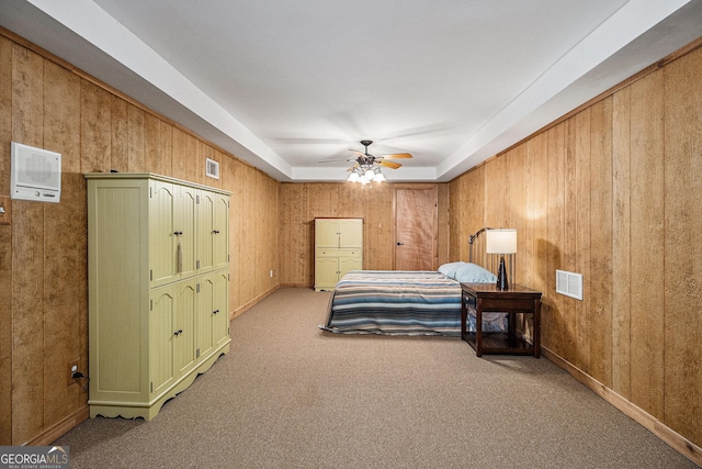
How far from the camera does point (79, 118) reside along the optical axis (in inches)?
88.7

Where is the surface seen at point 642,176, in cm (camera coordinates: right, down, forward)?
(191, -38, 222)

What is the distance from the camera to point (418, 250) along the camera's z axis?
7.37 meters

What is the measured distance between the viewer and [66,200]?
6.97 ft

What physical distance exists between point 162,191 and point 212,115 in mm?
1357

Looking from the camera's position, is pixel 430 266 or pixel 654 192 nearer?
pixel 654 192

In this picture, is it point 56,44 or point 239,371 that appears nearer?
point 56,44

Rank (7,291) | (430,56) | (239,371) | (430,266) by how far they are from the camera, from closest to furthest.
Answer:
(7,291) < (430,56) < (239,371) < (430,266)

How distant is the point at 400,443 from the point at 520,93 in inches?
122

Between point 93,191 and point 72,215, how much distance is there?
197 millimetres

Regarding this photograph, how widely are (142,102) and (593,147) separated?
12.2 feet

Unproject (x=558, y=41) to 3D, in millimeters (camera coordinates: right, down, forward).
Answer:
(1414, -1313, 2303)

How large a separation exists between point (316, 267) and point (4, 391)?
5.30 m

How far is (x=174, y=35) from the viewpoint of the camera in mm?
2248

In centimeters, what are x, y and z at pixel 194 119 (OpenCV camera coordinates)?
(-150, -110, 324)

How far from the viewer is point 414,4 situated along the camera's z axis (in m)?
1.92

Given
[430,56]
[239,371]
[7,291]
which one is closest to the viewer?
[7,291]

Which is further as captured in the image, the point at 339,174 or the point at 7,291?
the point at 339,174

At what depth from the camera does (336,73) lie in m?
2.77

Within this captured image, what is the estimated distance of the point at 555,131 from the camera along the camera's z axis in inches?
128

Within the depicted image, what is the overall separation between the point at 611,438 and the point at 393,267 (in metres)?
5.42

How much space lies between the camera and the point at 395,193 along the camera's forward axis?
24.1 ft

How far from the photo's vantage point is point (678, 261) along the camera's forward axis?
1.97m
